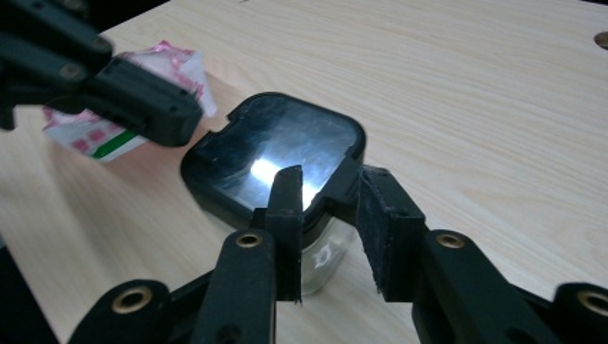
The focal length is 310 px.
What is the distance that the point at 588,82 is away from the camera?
0.947 feet

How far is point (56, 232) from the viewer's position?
233 mm

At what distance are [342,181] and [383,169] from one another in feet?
0.080

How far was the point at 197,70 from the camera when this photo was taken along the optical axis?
274mm

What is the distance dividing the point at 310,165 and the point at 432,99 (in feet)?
0.659

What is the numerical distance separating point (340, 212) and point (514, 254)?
5.68 inches

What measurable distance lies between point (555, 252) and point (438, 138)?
0.370ft

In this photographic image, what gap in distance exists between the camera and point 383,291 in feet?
0.260

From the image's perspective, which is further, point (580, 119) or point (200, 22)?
point (200, 22)

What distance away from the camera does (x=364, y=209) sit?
93 mm

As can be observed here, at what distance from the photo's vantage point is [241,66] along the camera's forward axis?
35.1cm

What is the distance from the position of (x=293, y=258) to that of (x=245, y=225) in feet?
0.204

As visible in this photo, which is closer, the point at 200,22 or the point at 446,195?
the point at 446,195

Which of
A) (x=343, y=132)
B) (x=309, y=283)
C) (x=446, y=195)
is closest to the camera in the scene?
(x=343, y=132)

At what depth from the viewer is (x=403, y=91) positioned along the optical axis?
0.302 m

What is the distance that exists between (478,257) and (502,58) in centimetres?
34.0

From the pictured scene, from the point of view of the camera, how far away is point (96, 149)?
0.647 ft

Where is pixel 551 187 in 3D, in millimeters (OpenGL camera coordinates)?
(178, -11, -222)

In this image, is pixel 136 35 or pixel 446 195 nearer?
pixel 446 195

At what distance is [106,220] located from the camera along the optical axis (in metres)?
0.236

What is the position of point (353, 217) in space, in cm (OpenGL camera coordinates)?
(1.8, -1.7, -11.6)

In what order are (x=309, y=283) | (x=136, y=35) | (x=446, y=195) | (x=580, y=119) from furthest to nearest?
(x=136, y=35), (x=580, y=119), (x=446, y=195), (x=309, y=283)

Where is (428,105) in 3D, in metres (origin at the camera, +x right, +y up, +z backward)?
(0.114, 0.061, -0.286)
